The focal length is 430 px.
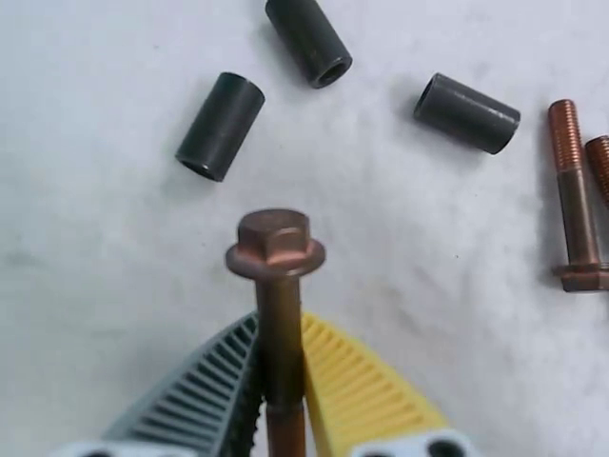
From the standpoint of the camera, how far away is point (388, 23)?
17.9 cm

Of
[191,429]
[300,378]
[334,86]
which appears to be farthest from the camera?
[334,86]

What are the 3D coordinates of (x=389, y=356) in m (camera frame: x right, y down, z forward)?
(0.031, 0.046, 0.156)

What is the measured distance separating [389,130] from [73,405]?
14.9cm

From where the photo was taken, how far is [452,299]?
0.532 feet

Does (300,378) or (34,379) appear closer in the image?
(300,378)

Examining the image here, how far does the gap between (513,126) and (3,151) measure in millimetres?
183

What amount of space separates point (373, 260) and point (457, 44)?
0.099 m

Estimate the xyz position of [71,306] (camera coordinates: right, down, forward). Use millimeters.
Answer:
(-79, 26, 147)

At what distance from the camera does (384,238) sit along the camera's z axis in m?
0.162

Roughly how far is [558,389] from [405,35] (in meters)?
0.151

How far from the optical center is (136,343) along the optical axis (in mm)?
147

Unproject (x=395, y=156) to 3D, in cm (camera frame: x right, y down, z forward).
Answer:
(3.5, -2.9, 16.8)

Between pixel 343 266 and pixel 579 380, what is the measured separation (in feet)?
0.328

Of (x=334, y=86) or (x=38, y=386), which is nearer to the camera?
(x=38, y=386)

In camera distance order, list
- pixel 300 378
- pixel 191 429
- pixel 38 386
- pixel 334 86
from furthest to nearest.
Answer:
1. pixel 334 86
2. pixel 38 386
3. pixel 300 378
4. pixel 191 429

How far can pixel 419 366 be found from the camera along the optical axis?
15.7cm

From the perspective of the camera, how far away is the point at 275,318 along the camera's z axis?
10.3 cm

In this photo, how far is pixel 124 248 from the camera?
151 mm

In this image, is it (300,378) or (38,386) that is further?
(38,386)

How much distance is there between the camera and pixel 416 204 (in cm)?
16.6

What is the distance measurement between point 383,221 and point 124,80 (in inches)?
4.35

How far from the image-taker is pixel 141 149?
15.7 cm
